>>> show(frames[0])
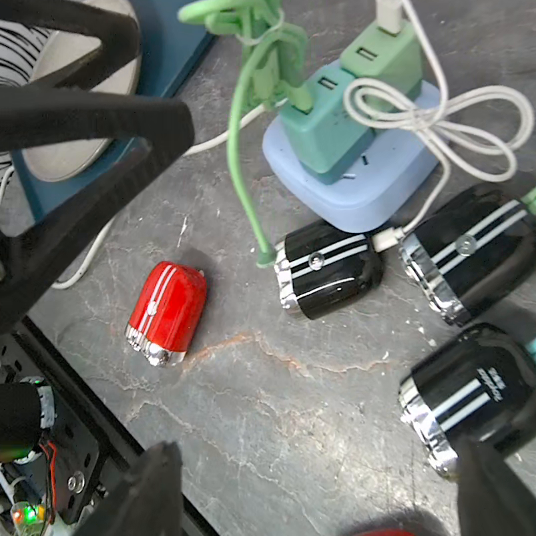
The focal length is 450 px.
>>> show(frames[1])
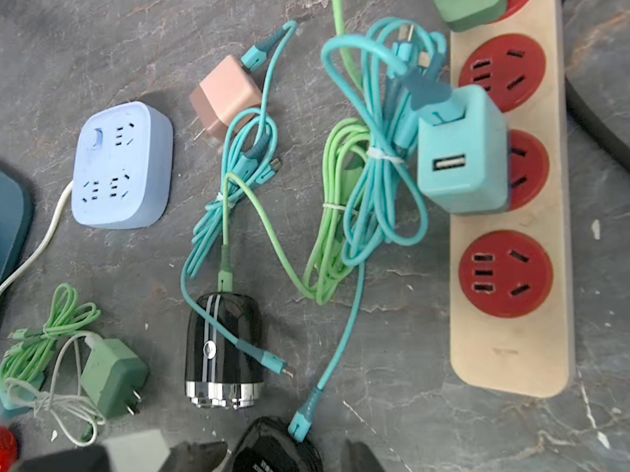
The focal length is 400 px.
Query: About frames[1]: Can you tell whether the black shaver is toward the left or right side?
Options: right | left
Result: left
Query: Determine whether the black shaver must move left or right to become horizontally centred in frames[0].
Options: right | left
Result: left
